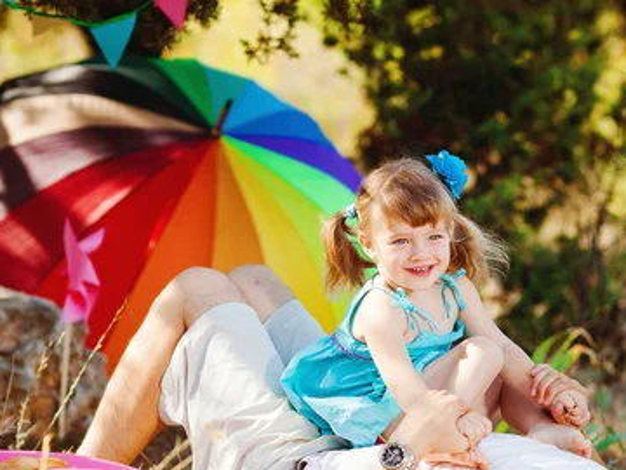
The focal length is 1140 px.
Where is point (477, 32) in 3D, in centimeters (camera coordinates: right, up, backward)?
(74, 92, -516)

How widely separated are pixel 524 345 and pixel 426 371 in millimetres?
2589

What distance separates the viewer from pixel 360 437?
265 centimetres

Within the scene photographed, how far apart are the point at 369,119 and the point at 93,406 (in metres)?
4.43

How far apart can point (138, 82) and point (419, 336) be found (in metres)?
1.95

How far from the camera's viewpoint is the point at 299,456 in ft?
8.77

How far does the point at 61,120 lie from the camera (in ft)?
13.8

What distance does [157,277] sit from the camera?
408cm

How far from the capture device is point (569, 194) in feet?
17.7

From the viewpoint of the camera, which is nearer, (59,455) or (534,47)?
(59,455)

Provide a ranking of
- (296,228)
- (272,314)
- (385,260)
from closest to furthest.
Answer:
(385,260)
(272,314)
(296,228)

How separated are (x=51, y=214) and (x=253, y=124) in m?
0.81

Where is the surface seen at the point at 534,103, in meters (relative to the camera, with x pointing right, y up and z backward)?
(0.99, 0.59, -5.08)

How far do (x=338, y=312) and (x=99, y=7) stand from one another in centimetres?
134

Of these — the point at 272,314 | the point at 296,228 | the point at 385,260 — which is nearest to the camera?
the point at 385,260

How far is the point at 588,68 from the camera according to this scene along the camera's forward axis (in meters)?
5.20

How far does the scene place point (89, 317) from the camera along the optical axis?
4.03 m

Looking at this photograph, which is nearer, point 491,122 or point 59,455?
point 59,455

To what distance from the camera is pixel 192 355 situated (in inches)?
113

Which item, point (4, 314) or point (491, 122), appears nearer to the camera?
point (4, 314)

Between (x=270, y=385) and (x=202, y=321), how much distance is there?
9.6 inches

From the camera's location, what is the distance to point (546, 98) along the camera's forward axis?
517 centimetres

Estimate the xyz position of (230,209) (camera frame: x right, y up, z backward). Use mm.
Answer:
(-301, 92, -4180)
